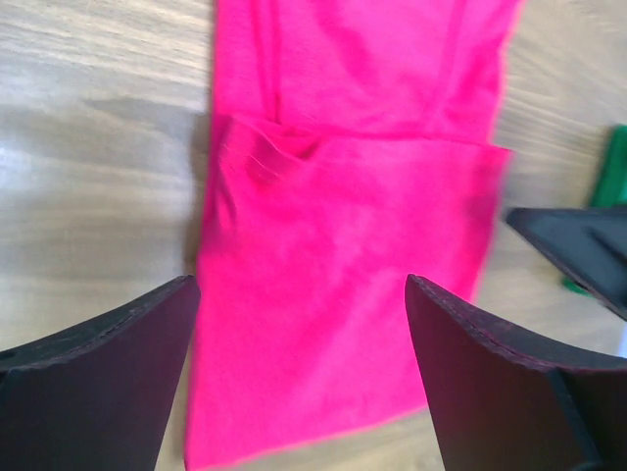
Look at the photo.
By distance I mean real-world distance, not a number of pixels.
Straight-line distance, pixel (50,289) to pixel (409,220)?
Answer: 224 mm
For pixel (344,237) and pixel (552,67), which is farther from the camera?
Answer: pixel (552,67)
Need depth of pixel (409,220) from the camera.
Answer: 282 mm
Distance of pixel (50,289) from the lens?
Answer: 181 mm
How far apart, point to point, are pixel (384,288) and pixel (436,152)?
Answer: 107 mm
Can you tell if pixel (353,404) is more than 100 mm away from the camera? Reply YES or NO.
Answer: YES
